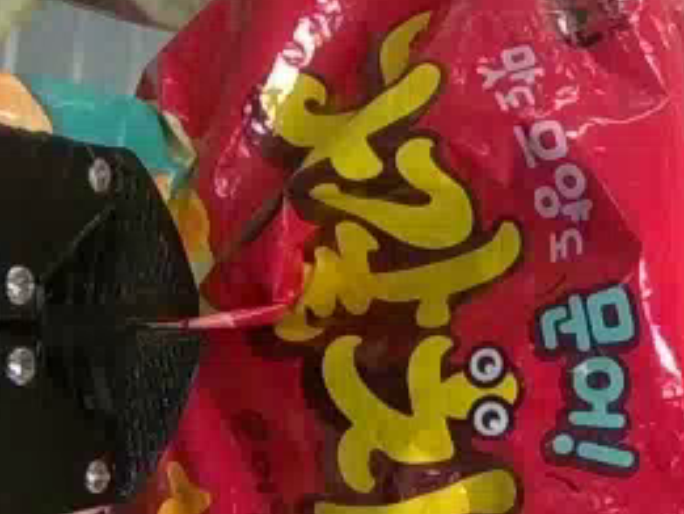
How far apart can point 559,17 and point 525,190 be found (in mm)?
31

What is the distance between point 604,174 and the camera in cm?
16.8

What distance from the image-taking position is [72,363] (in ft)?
0.497

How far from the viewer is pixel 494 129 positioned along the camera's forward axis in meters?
0.175

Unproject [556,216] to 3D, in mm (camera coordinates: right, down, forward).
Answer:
(36, -7, 171)

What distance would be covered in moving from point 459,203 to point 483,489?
0.164 feet

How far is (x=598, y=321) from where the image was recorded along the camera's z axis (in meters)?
0.167

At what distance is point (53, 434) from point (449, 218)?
0.236 feet

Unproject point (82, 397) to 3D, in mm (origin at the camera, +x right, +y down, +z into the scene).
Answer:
(-36, 20, 153)

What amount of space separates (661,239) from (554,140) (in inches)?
0.97

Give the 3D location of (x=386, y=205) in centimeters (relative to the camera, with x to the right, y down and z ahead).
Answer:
(0.8, -0.9, 18.3)

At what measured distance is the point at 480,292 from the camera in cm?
17.7

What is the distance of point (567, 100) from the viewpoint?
172mm

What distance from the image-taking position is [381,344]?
0.185 meters

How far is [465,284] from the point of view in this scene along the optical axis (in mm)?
179

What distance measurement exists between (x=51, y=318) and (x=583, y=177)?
84mm

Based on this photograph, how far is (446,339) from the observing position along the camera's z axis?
0.180 meters
